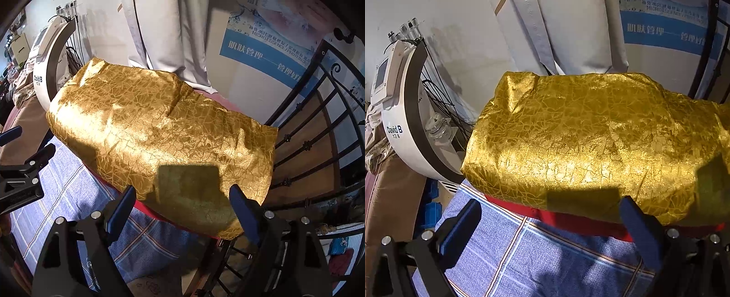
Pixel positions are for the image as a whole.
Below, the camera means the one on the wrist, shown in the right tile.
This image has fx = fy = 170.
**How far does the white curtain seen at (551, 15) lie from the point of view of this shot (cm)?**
In this image, the depth of the white curtain seen at (551, 15) is roughly 32.4 centimeters.

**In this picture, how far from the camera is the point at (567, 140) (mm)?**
Looking through the camera, the point at (567, 140) is about 234 millimeters away.

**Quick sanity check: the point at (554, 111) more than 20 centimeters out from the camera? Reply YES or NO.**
YES

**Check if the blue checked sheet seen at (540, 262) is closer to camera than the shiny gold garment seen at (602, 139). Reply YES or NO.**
NO

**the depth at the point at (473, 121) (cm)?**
The point at (473, 121) sits 123.0 centimeters from the camera.

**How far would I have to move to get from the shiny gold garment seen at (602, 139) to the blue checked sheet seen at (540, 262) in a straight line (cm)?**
The 3D distance between the shiny gold garment seen at (602, 139) and the blue checked sheet seen at (540, 262) comes to 35.2 centimeters.

